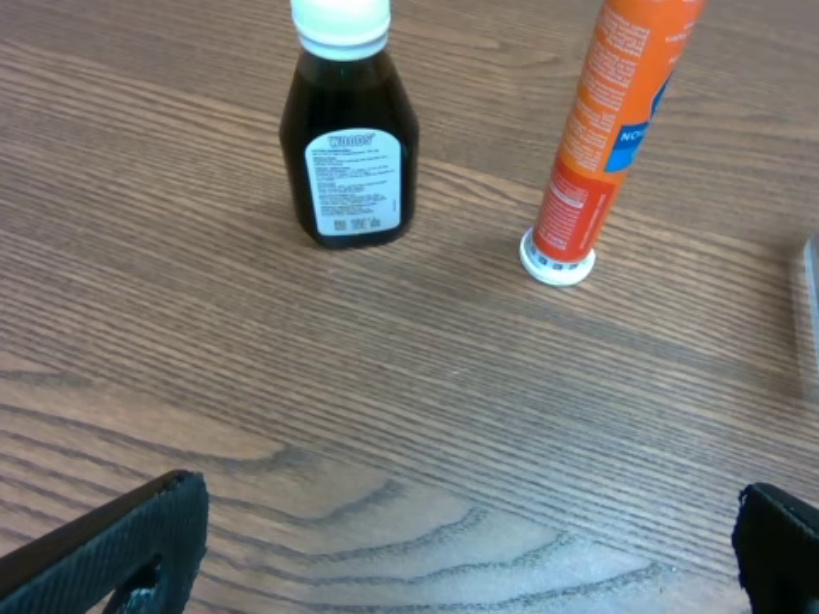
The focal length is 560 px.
Would the centre of the photo get closer to the orange tube if the orange tube were nudged slightly rightward?
=> no
In a horizontally flipped copy of this photo, is the white cap at (343, 26) to the right or left of the orange tube?
=> right
